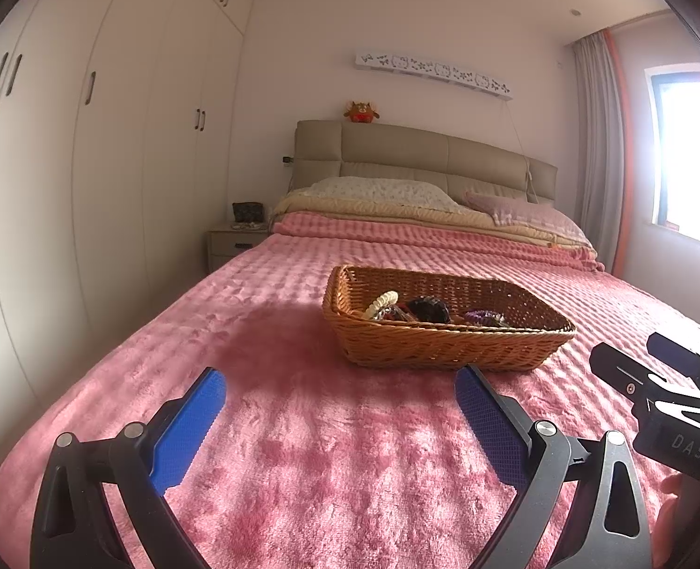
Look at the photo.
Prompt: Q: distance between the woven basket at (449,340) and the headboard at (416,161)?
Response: approximately 166.3 cm

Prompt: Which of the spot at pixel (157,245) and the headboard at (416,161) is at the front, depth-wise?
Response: the spot at pixel (157,245)

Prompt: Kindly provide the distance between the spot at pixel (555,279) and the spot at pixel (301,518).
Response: approximately 94.8 cm

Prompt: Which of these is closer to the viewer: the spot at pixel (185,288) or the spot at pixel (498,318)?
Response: the spot at pixel (498,318)

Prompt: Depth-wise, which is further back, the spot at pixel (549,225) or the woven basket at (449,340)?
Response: the spot at pixel (549,225)

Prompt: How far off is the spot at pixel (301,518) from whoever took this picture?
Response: approximately 12.4 cm

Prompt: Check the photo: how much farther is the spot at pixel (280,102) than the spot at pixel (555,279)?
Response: approximately 90.8 cm

